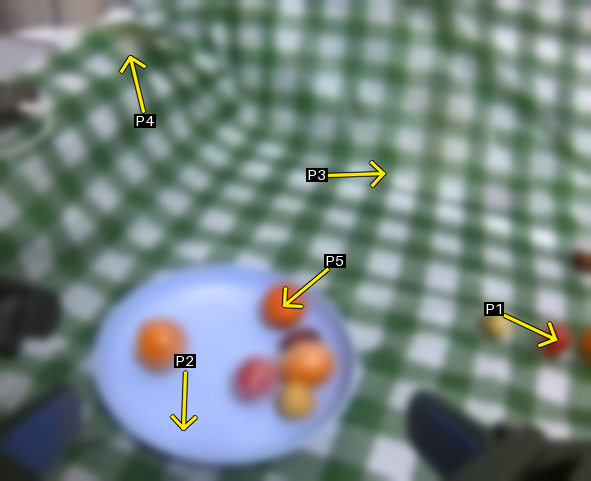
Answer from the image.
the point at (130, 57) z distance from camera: 55.9 cm.
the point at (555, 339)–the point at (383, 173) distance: 31.9 cm.
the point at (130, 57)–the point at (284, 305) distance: 37.0 cm.
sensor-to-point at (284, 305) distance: 40.8 cm.
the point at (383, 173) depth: 64.2 cm.
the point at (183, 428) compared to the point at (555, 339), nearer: The point at (183, 428).
